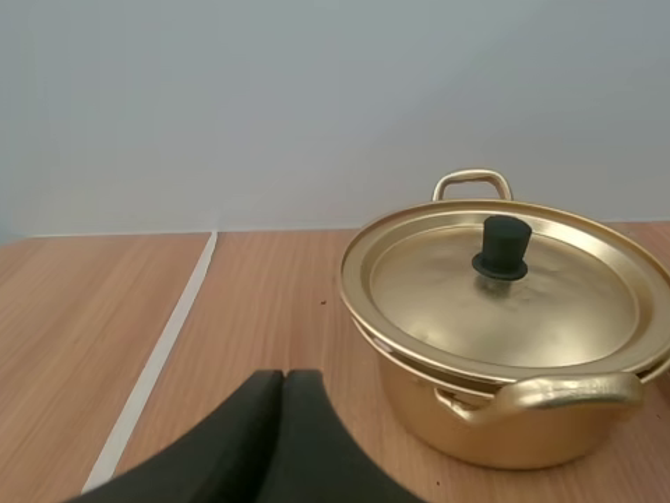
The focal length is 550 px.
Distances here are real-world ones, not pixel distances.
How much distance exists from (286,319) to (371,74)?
0.668 ft

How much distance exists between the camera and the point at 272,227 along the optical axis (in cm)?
50.9

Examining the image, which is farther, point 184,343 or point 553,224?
point 184,343

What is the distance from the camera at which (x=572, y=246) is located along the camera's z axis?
315 millimetres

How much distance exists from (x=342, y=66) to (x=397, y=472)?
306 mm

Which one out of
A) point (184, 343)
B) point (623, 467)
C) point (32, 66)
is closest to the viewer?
point (623, 467)

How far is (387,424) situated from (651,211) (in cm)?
33.8

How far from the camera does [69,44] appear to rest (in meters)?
0.435

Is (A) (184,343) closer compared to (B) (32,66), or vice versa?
(A) (184,343)

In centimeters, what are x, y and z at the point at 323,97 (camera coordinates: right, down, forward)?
(-0.9, -12.4, 44.5)

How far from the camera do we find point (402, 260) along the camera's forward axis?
12.03 inches

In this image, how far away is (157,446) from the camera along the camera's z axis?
290 millimetres

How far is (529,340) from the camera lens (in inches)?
9.31

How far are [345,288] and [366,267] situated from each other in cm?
2.5

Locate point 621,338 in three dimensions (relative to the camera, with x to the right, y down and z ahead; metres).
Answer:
(0.127, 0.039, 0.234)

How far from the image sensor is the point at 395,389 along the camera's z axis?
272mm

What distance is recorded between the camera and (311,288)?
0.419m

